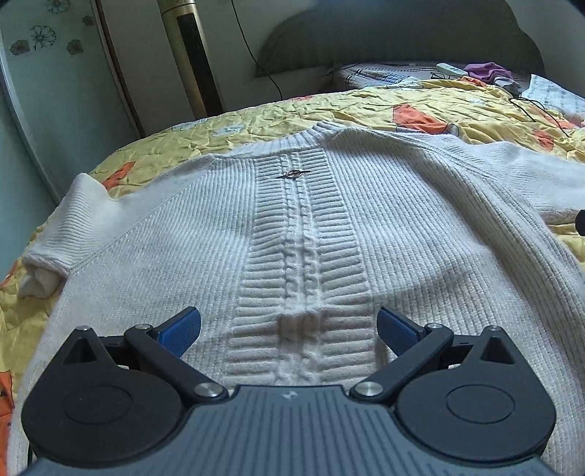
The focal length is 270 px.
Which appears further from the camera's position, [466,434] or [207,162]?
[207,162]

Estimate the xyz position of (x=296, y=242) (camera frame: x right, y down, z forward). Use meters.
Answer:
(0.006, 0.000, 0.217)

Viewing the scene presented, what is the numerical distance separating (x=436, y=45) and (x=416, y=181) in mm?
1508

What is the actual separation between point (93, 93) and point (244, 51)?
0.793 meters

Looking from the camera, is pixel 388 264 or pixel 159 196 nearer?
pixel 388 264

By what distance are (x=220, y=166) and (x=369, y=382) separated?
334 mm

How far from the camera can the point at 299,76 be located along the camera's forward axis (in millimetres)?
1227

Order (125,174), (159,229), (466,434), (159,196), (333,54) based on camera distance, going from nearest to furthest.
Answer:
(466,434) → (159,229) → (159,196) → (125,174) → (333,54)

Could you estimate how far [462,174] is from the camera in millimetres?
214

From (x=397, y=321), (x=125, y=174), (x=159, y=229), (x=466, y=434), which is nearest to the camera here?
(x=466, y=434)

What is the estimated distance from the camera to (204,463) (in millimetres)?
36

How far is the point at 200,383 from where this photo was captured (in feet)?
0.203

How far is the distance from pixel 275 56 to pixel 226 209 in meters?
1.259

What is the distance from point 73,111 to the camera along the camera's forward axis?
2.613 feet

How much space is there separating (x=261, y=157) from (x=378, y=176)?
0.151m

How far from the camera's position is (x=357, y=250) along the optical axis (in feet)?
0.655

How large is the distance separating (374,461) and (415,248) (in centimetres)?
17.6

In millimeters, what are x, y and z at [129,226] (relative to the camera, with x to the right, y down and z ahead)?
(-189, -19, 285)

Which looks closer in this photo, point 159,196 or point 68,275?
point 68,275

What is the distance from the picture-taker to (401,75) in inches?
29.59

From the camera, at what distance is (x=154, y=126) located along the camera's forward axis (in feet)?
4.446

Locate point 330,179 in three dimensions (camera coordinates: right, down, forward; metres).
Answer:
(0.045, -0.068, 0.287)

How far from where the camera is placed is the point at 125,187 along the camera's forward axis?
0.370 m
